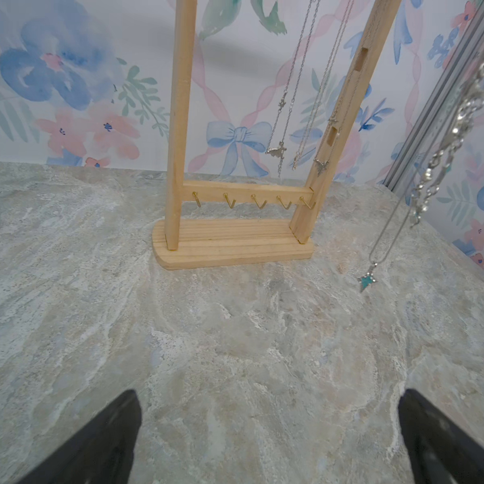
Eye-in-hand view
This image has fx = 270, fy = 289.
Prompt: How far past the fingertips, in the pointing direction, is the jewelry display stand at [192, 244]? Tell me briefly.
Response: About 0.276 metres, forward only.

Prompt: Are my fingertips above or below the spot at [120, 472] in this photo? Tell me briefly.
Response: The fingertips appear above the spot at [120, 472] in the photo.

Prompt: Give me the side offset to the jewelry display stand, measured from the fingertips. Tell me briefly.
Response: Maybe 0.110 metres left.

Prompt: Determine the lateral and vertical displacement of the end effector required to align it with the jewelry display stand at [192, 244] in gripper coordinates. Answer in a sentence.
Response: Go 0.110 metres left and 0.081 metres down.

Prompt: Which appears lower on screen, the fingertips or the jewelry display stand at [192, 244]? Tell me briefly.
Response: In the photo, the fingertips appear lower than the jewelry display stand at [192, 244].

